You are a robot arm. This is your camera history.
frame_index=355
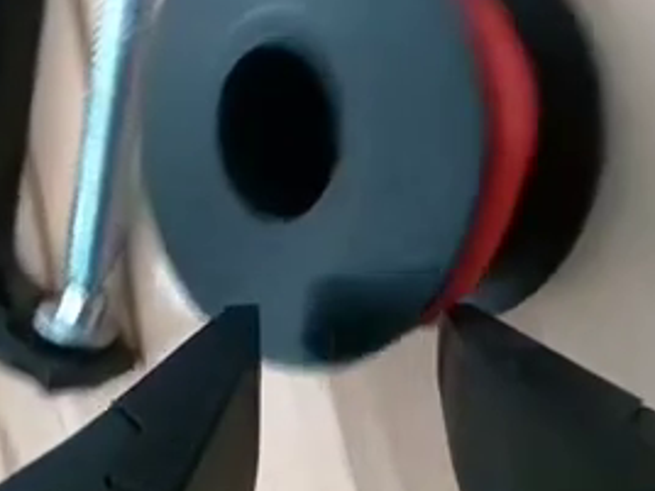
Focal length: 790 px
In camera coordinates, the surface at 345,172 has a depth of 107 millimeters.
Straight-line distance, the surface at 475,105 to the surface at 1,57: 148 millimeters.
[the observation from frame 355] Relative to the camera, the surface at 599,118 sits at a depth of 121 millimeters.
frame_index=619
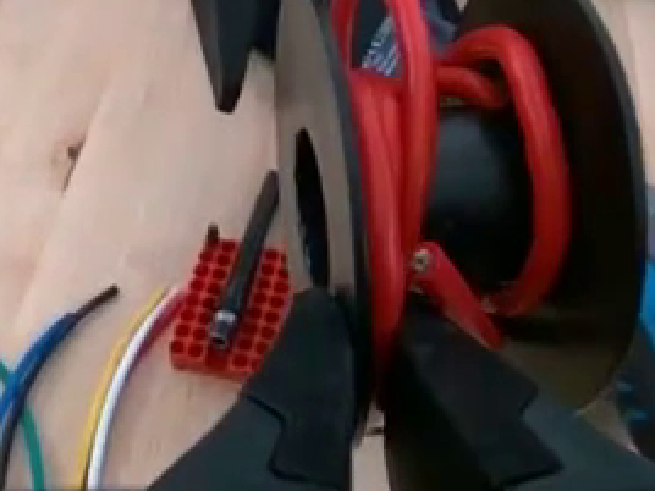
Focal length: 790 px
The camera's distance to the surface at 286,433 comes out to 67 millimeters.
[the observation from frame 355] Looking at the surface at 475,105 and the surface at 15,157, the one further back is the surface at 15,157.
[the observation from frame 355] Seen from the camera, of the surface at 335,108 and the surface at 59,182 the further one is the surface at 59,182.
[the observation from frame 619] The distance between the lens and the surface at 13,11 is 477 millimeters.
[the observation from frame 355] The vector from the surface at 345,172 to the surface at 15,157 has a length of 135 millimeters.
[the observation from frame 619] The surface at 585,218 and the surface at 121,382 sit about 280 millimeters from each other.
